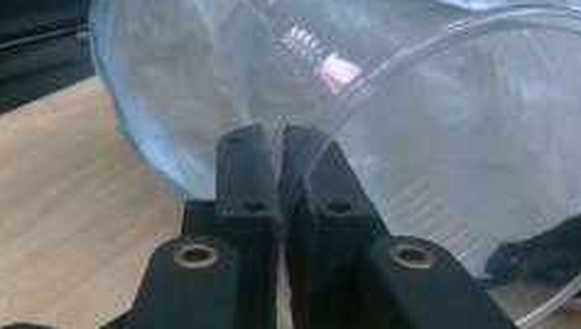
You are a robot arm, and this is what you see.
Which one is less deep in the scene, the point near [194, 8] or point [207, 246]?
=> Point [207, 246]
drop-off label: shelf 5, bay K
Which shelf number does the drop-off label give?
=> The label gives shelf 5.
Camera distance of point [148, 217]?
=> 410 millimetres
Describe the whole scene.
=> A black two-fingered gripper reaches in from the bottom of the view, with its fingers at the rim of a clear plastic cup-like container. Behind it is a crinkled, see-through plastic item with a bluish edge, all over a light wood-grain surface. Something dark is in the top left corner, and another dark part shows at the lower right.
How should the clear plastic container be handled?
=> Hold it gently by the rim, since squeezing hard could bend or crack the thin plastic.
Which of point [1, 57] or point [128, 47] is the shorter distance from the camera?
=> Point [128, 47]
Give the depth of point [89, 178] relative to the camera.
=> 431 millimetres
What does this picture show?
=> A black gripper has its fingers at the rim of a clear plastic container above a light wood-grain surface.
